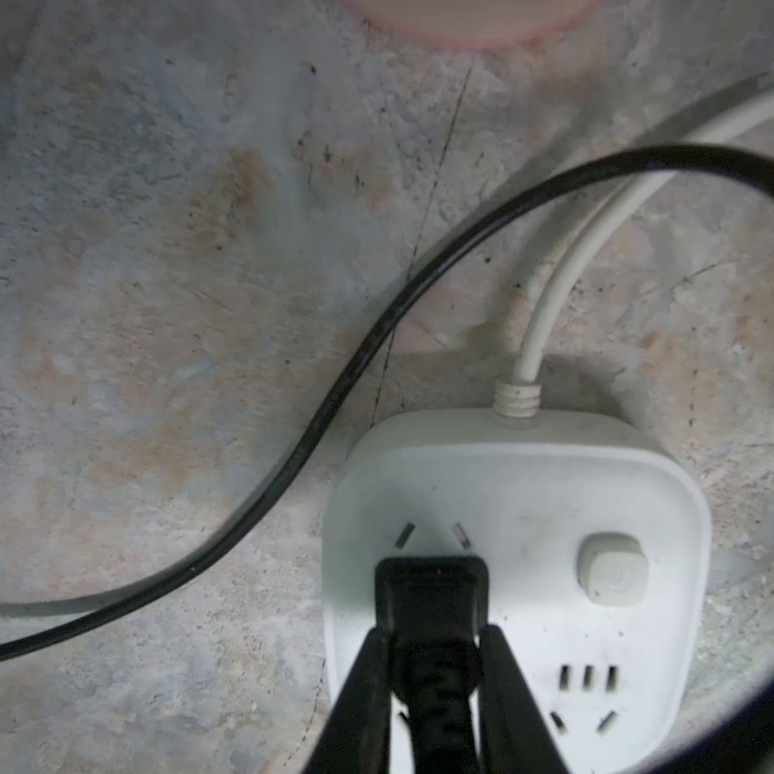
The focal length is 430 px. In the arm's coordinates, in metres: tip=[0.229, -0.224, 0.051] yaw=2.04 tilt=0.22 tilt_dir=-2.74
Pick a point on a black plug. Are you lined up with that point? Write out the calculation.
Black plug: pixel (429, 584)
Where the gripper would land: (434, 640)
Error right in the picture ≈ -0.001 m
Error up in the picture ≈ 0.009 m
Picture right, in the arm's axes = (cos(yaw), sin(yaw)) = (cos(2.04), sin(2.04)) = (-0.452, 0.892)
Picture up, in the arm's axes = (-sin(yaw), cos(yaw)) = (-0.892, -0.452)
Move = error right * picture right + error up * picture up = -0.001 * (-0.452, 0.892) + 0.009 * (-0.892, -0.452) = (-0.008, -0.005) m
Target = tip + move = (0.229, -0.224) + (-0.008, -0.005) = (0.221, -0.229) m
Distance to move = sqrt((-0.008)^2 + (-0.005)^2) = 0.009 m
Lined up (within 0.02 m)? 0.009 < 0.02, so yes
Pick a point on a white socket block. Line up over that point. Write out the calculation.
White socket block: pixel (560, 482)
Where the gripper would land: (434, 640)
Error right in the picture ≈ 0.030 m
Error up in the picture ≈ 0.028 m
Picture right, in the arm's axes = (cos(yaw), sin(yaw)) = (cos(2.04), sin(2.04)) = (-0.452, 0.892)
Picture up, in the arm's axes = (-sin(yaw), cos(yaw)) = (-0.892, -0.452)
Move = error right * picture right + error up * picture up = 0.030 * (-0.452, 0.892) + 0.028 * (-0.892, -0.452) = (-0.039, 0.014) m
Target = tip + move = (0.229, -0.224) + (-0.039, 0.014) = (0.190, -0.210) m
Distance to move = sqrt((-0.039)^2 + 0.014^2) = 0.041 m
Already lined up (within 0.02 m)? 0.041 >= 0.02, so no
